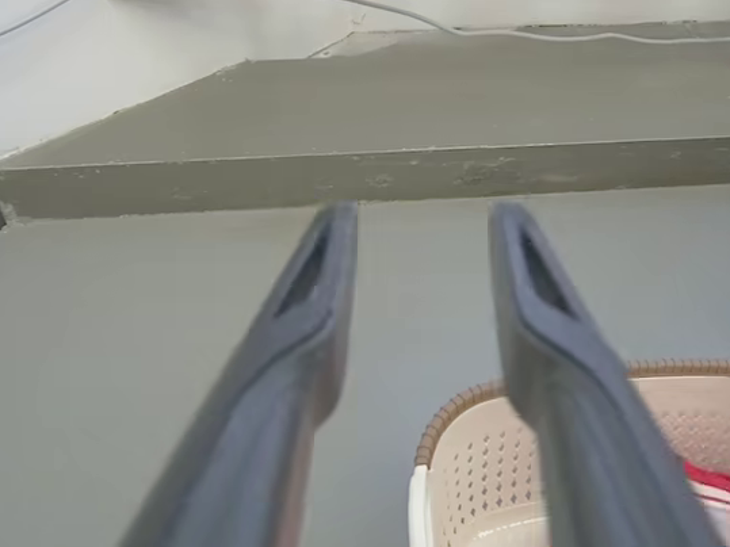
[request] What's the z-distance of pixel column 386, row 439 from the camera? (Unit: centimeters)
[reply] 58.7 cm
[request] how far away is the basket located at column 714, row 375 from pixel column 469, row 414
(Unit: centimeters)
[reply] 17.8 cm
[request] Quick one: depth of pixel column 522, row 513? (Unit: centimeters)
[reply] 52.4 cm
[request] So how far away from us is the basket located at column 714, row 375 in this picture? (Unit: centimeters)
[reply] 46.4 cm
